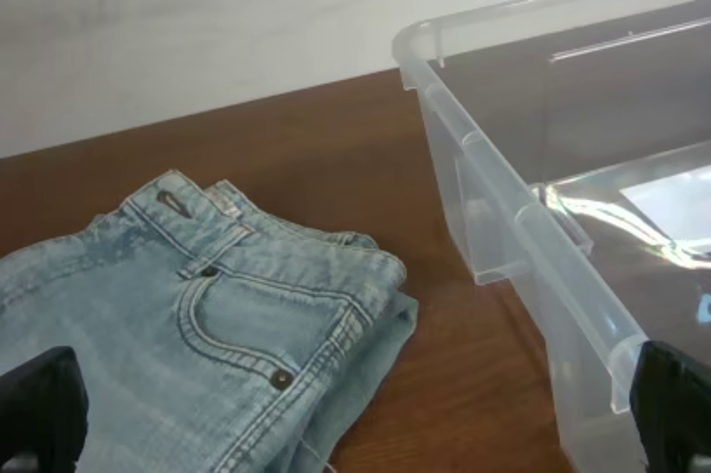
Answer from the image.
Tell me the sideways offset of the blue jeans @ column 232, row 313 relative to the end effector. To be in line with the blue jeans @ column 232, row 313, the fingertips should slide 7.0 cm left.
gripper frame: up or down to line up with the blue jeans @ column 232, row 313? To aim directly at the blue jeans @ column 232, row 313, the end effector must shift, in its own frame, down.
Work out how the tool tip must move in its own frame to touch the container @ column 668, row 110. The hand-frame displacement from the fingertips to the container @ column 668, row 110 is 21.1 cm right, 5.9 cm down and 30.1 cm forward.
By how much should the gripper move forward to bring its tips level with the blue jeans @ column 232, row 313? Only counting the approach direction, the blue jeans @ column 232, row 313 is forward of the fingertip plane by 16.7 cm.
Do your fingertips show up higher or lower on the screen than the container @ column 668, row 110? In the image, the fingertips appear lower than the container @ column 668, row 110.
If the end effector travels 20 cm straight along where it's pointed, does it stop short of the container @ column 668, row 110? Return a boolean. true
